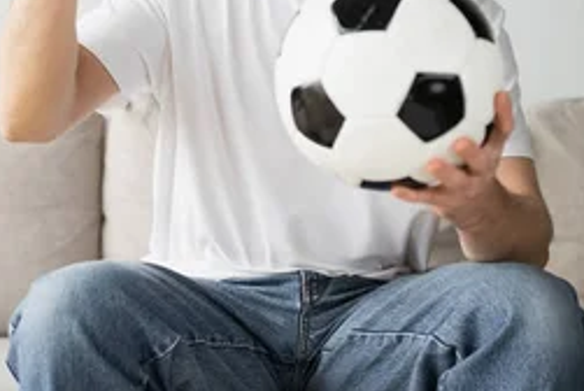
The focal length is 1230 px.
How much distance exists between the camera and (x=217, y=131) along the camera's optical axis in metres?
1.51

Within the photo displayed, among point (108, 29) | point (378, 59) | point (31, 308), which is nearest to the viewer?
point (378, 59)

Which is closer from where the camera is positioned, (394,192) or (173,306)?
(394,192)

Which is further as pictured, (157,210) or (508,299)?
(157,210)

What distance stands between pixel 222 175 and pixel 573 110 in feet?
3.14

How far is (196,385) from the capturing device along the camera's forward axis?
1338 mm

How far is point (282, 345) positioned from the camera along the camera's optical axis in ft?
4.62

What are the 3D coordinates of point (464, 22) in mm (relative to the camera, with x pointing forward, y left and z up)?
(1039, -145, 146)

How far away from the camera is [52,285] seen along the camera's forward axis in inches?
48.5

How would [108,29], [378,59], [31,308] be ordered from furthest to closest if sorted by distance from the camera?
[108,29] > [31,308] > [378,59]

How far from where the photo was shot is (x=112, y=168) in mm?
2175

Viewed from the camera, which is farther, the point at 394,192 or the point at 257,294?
the point at 257,294

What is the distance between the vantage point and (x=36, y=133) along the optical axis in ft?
4.48

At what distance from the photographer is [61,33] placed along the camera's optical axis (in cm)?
130

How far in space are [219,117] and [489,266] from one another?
0.39 meters

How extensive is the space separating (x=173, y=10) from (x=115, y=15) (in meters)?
0.08

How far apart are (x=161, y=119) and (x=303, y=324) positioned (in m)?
0.33

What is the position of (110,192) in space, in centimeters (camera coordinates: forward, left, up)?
(217, 32, 1)

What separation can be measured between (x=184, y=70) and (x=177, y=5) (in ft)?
0.29

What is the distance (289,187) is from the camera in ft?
4.89

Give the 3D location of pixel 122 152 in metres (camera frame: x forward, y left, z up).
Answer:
(2.17, 0.30, 0.08)

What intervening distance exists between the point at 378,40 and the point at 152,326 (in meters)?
0.41

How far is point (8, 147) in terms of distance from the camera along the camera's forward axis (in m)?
2.13
